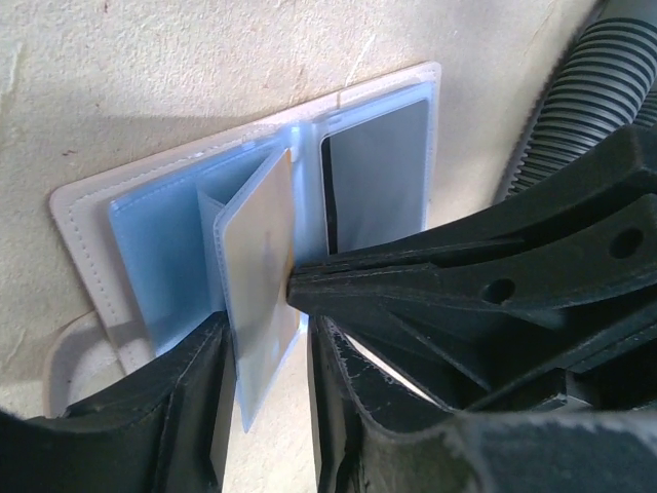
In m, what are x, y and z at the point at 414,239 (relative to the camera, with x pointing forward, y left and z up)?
(0.161, -0.030, 0.002)

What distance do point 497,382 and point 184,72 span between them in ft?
0.451

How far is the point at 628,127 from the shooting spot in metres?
0.125

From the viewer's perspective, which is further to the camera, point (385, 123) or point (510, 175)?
point (510, 175)

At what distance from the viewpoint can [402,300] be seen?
5.99 inches

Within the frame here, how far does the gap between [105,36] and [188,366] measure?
82 millimetres

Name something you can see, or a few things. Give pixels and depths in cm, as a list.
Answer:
- orange-tan card (262, 268): 14.5 cm
- light blue card (152, 240): 13.4 cm
- black card (378, 175): 19.6 cm

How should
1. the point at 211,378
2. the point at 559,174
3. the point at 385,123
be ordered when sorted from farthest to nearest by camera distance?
the point at 385,123 > the point at 559,174 > the point at 211,378

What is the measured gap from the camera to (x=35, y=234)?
0.364 feet

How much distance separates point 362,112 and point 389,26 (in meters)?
0.033

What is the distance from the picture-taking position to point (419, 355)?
0.172 meters

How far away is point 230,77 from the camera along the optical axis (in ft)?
0.435

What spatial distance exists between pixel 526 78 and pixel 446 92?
0.078 m

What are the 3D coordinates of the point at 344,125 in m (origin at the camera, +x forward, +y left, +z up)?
(0.171, -0.006, 0.046)

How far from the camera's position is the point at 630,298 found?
0.113m

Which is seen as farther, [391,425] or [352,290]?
[352,290]

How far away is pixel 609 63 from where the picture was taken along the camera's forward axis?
0.255 meters

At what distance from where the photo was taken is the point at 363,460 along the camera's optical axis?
0.209ft
